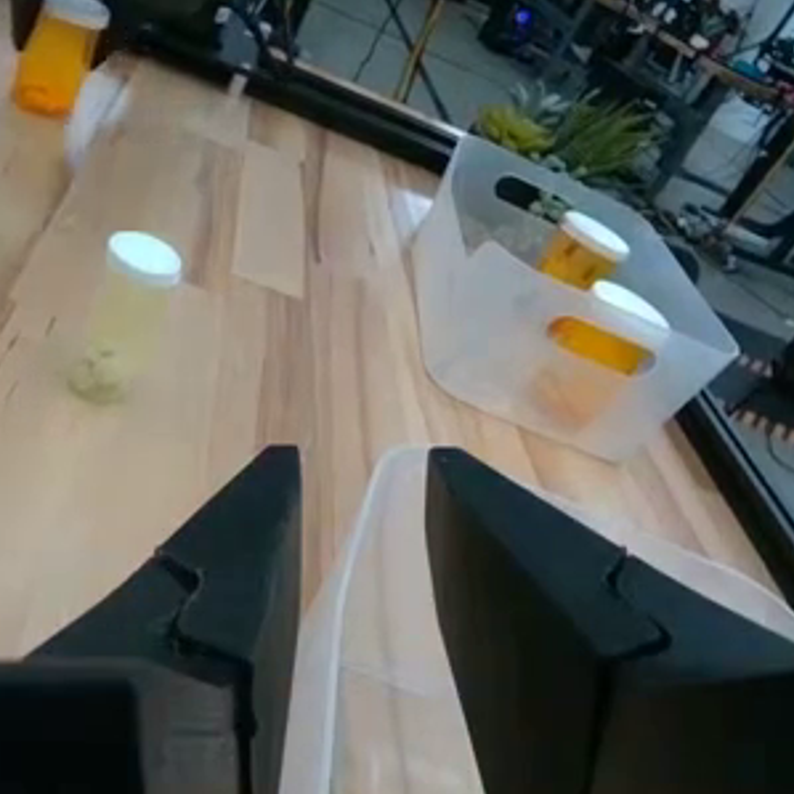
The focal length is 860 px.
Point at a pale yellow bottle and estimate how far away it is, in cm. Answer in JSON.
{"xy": [142, 277], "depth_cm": 29.9}
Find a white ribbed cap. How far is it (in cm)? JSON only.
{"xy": [582, 229], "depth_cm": 52.8}
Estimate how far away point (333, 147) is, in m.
0.70
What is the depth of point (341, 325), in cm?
46.0
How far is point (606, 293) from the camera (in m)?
0.45
